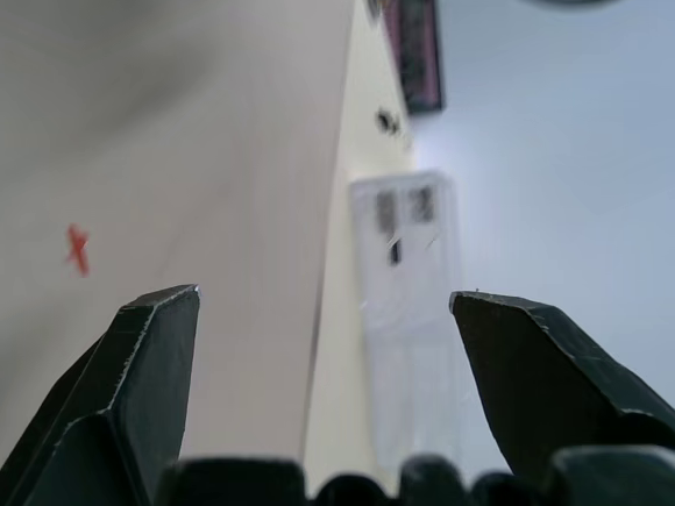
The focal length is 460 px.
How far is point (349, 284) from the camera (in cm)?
44.7
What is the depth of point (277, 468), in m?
0.054
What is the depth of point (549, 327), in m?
0.071
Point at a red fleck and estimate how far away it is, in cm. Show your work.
Location: (78, 237)
Edges: (77, 227), (78, 270)
Size in the image = sqrt((78 - 77)^2 + (270 - 227)^2) = 43 px
True size ≈ 1.4 cm
Distance from the camera = focal length * true size / size in the image = 460 * 1.4 / 43 = 15.0 cm
